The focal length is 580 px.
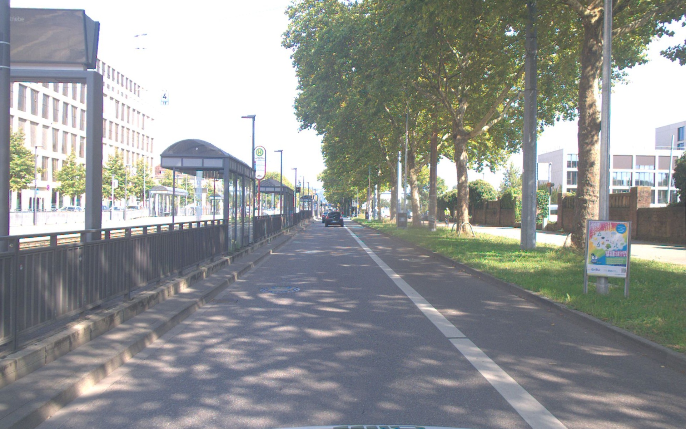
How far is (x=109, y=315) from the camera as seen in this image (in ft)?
22.2

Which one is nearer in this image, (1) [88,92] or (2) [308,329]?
(1) [88,92]

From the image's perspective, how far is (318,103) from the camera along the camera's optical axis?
27256mm

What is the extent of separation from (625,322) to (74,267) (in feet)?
21.3

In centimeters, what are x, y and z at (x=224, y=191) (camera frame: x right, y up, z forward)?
(-333, 51, 1551)

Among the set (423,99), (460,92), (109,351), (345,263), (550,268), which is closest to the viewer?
(109,351)

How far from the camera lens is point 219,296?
10.7 m

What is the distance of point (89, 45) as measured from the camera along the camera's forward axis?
7.01 meters

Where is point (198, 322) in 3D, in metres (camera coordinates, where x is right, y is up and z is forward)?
(-2.12, -1.51, 8.19)

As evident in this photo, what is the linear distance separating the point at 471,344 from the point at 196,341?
323cm

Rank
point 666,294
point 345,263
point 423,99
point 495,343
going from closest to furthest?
point 495,343 → point 666,294 → point 345,263 → point 423,99

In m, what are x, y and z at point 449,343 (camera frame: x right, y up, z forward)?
(1.17, -1.47, 6.69)

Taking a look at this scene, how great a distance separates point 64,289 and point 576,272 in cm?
1050

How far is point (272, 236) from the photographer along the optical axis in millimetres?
26730

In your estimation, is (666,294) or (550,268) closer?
(666,294)

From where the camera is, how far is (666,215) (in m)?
26.6

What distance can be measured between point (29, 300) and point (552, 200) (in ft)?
137

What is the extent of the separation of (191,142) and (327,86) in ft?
43.5

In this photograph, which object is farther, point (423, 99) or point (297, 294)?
point (423, 99)

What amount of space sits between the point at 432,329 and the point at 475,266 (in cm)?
690

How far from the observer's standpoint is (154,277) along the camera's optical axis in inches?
351

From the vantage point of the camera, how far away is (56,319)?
5.61m

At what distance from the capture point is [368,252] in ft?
67.7
